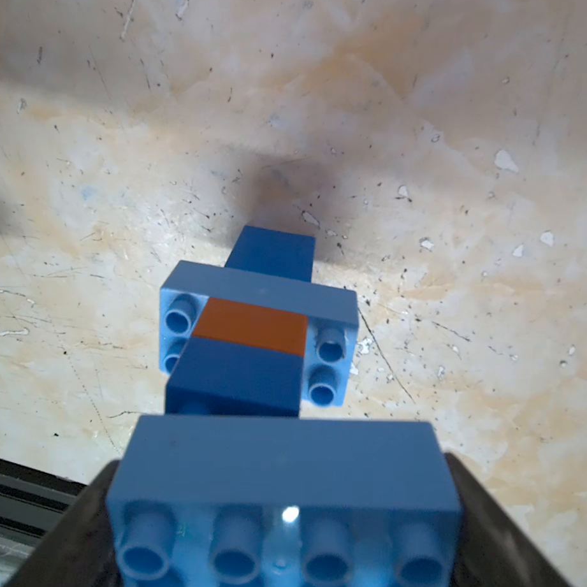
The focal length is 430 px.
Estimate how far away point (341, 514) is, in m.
0.075
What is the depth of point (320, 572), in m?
0.074
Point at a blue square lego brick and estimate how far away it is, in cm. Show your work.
Position in the image: (229, 380)
Edge pixels: (172, 375), (301, 379)
Apparent size = √((301 - 172)² + (379 - 375)²) = 129 px
Physical size ≈ 3.2 cm
Distance = focal length · physical size / apparent size = 430 · 3.2 / 129 = 10.7 cm
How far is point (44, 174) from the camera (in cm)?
19.1
